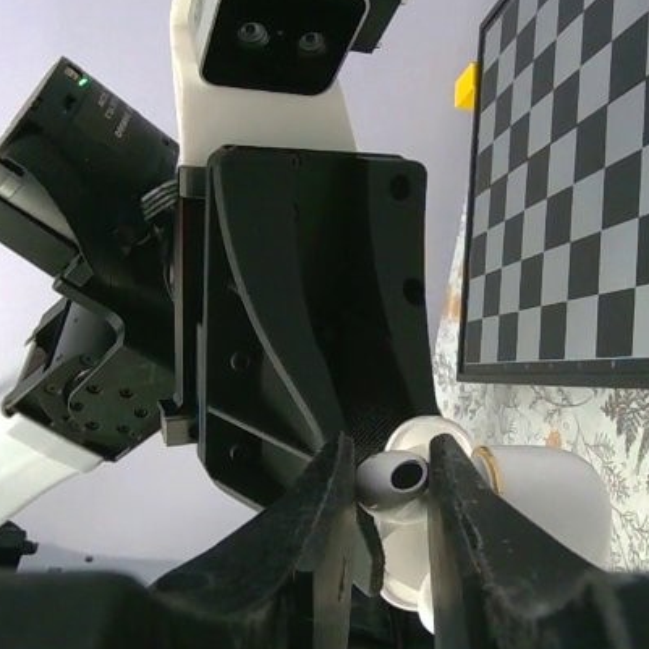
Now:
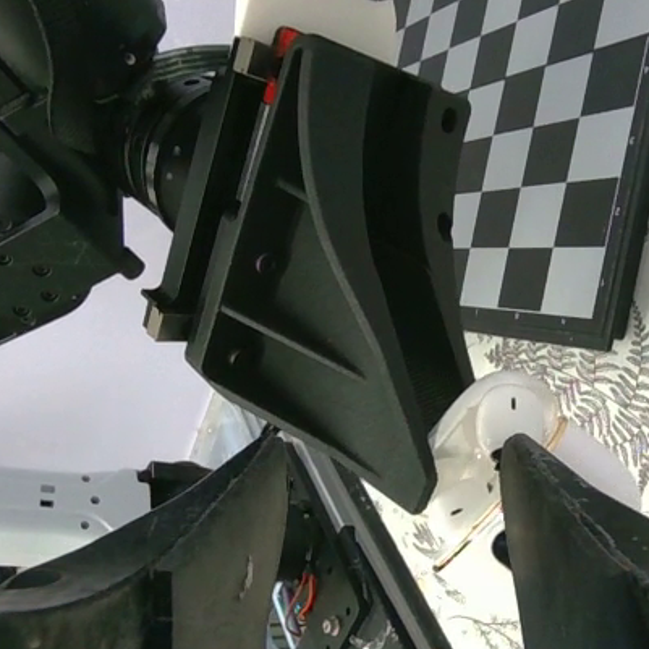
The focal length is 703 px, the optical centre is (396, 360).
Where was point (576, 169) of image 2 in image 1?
[646, 201]
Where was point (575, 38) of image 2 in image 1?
[628, 70]
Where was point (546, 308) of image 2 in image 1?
[636, 351]
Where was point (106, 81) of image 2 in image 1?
[133, 227]
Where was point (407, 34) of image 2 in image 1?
[498, 104]
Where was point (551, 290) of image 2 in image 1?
[638, 332]
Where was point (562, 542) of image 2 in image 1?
on the gripper
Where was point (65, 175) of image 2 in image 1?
[133, 309]
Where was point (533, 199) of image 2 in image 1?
[613, 241]
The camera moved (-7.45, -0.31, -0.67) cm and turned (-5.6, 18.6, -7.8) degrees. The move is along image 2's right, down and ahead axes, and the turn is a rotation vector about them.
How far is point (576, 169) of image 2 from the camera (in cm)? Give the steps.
Same point in image 1: (646, 201)
Lens distortion: small
Corrected for the turn = (646, 201) rotated by (5.6, -18.6, 7.8) degrees = (434, 158)
Shift in x = 434 − 576 = -142 px
Pixels from centre = 434 − 396 = 38 px
Depth = (focal length × move right − pixels from centre × move ahead) / shift = (703 × (-7.45) − 38 × (-0.67)) / (-142) = (-5237.35 − (-25.46)) / (-142) = -5211.89 / (-142) = 36.7 cm
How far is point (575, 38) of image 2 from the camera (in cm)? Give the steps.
Same point in image 1: (628, 70)
Lens distortion: small
Corrected for the turn = (628, 70) rotated by (5.6, -18.6, 7.8) degrees = (438, 25)
Shift in x = 438 − 575 = -137 px
Pixels from centre = 438 − 396 = 42 px
Depth = (focal length × move right − pixels from centre × move ahead) / shift = (703 × (-7.45) − 42 × (-0.67)) / (-137) = (-5237.35 − (-28.14)) / (-137) = -5209.21 / (-137) = 38.0 cm
